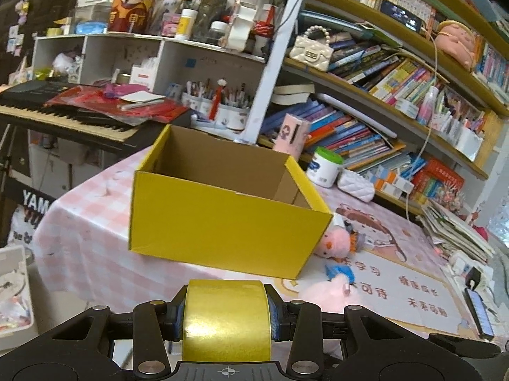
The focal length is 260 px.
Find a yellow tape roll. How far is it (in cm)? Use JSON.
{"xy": [227, 326], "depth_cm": 10.1}
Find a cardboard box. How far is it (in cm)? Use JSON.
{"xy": [211, 201], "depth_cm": 29.6}
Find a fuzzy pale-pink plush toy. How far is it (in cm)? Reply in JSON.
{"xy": [334, 244], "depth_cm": 43.3}
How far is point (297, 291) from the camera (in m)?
0.366
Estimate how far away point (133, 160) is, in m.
0.558
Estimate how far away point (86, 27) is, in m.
0.786
